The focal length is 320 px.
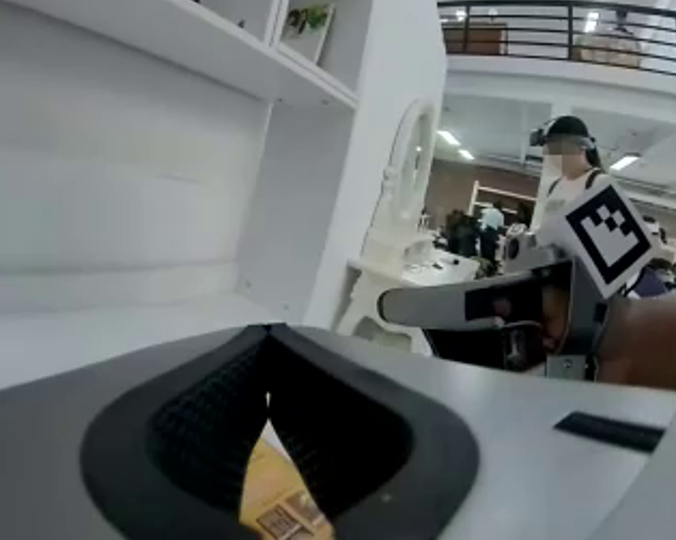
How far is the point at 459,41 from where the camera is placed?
12.091 ft

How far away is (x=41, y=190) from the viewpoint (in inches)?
14.82

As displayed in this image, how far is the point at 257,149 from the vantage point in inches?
29.67

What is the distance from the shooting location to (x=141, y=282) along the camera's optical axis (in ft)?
1.977

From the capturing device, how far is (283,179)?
0.742m

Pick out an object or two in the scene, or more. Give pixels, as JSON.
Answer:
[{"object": "book", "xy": [283, 519]}]

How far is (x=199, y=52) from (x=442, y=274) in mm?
1451

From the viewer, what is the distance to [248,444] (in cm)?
10.3

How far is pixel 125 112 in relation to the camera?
441 mm

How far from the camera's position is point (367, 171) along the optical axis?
1347 millimetres

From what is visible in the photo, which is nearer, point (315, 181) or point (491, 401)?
point (491, 401)

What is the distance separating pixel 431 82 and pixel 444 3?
3.165 meters

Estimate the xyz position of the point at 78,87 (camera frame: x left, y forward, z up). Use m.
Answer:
(0.410, 0.352, 0.270)

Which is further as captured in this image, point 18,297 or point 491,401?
point 18,297

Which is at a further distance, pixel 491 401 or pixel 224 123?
pixel 224 123

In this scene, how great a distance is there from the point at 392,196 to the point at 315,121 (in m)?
0.980

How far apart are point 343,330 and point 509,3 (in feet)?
14.846

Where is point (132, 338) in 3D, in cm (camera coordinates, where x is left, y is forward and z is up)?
(34.5, 51.3, -14.0)
